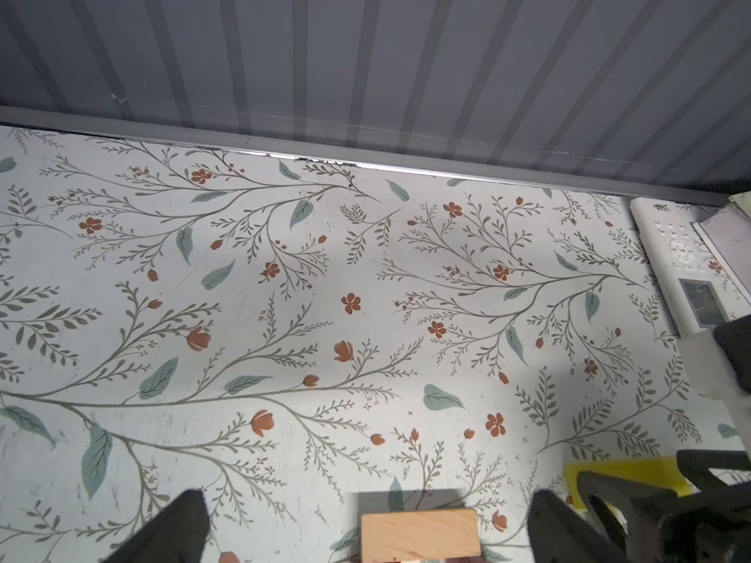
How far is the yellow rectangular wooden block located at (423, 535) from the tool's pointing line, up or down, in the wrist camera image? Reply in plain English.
Just 0.13 m down.

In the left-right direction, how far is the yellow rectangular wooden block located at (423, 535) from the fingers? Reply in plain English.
That's 0.04 m right.

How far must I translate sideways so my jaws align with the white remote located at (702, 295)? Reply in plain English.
That's 0.33 m right.

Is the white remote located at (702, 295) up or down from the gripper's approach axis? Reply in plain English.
It's down.

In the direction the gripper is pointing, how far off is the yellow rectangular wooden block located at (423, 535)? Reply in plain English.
0.07 m in the pointing direction.

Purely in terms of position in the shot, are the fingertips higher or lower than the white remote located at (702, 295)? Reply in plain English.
The fingertips are lower in the shot.

